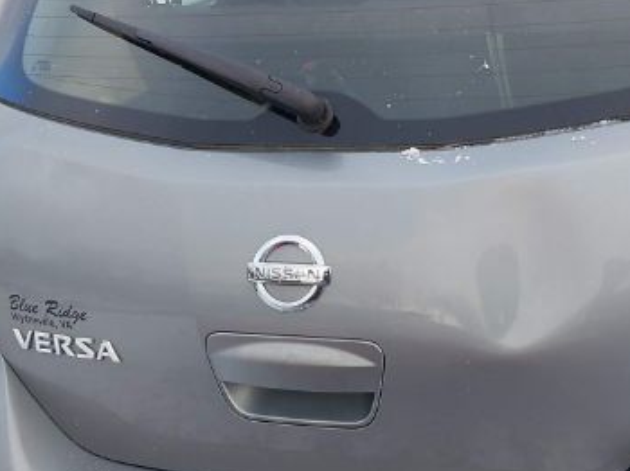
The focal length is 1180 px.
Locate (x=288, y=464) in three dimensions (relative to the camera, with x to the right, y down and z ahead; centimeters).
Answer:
(-4, 33, 171)

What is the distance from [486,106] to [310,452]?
1.80 ft

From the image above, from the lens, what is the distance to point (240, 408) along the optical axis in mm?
1703

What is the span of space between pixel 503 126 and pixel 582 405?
0.40 meters

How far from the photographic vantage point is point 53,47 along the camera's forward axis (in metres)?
2.06

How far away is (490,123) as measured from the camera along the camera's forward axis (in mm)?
1626

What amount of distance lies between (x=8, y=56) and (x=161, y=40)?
0.36 meters

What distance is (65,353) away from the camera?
1826 millimetres

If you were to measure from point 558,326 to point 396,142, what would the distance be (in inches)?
13.9

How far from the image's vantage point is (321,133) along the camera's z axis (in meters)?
1.71

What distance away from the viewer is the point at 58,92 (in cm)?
199

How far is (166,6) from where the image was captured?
6.59 ft

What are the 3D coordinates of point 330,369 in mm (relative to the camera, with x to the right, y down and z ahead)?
(22, 185, 1621)

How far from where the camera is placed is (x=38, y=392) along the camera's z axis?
1886mm

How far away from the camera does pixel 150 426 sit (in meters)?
1.79

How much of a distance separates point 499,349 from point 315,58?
551 mm

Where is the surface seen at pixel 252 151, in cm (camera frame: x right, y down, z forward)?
(-9, -12, 173)

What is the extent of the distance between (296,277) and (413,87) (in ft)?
1.10
